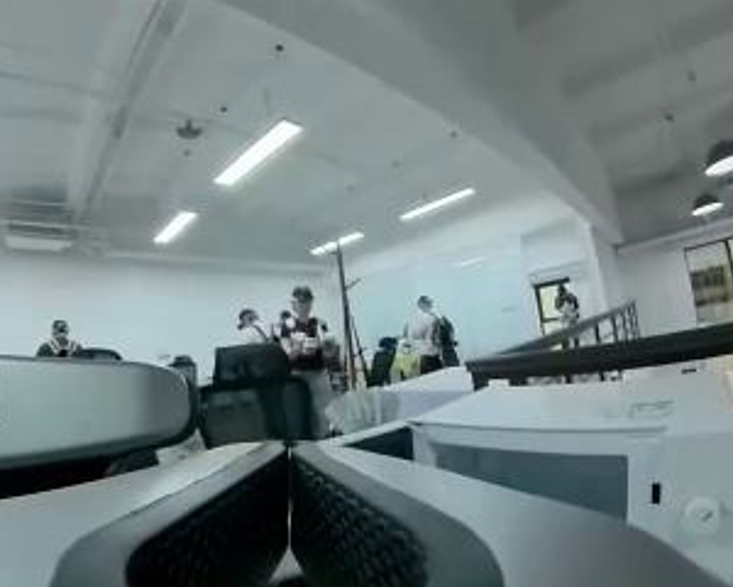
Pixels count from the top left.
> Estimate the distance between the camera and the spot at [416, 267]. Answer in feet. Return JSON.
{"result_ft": 18.7}
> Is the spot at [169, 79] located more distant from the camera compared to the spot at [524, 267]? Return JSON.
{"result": false}
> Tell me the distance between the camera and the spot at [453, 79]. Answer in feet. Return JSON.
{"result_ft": 4.8}
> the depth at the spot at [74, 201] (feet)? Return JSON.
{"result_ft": 13.3}
